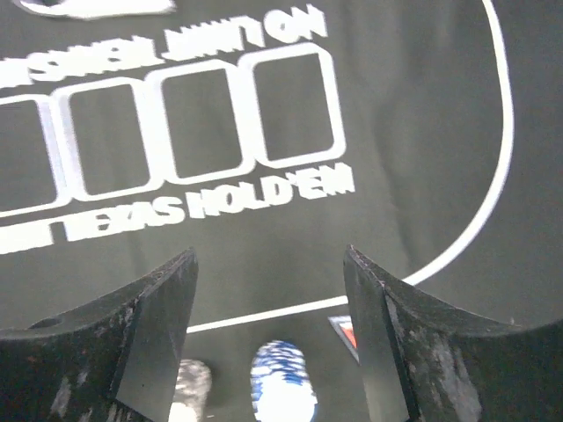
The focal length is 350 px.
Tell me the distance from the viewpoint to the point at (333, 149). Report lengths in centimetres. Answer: 29.5 centimeters
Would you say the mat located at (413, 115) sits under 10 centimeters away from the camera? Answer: no
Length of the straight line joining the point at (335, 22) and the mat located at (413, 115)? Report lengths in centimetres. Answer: 10.3 centimeters
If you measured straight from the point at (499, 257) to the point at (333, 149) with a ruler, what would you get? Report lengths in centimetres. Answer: 17.6 centimeters
